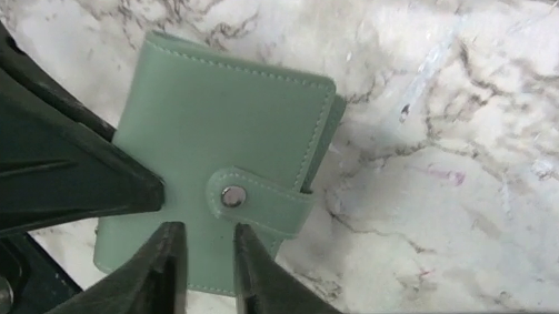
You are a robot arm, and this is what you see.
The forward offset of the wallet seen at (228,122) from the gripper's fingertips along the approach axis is 2 in.
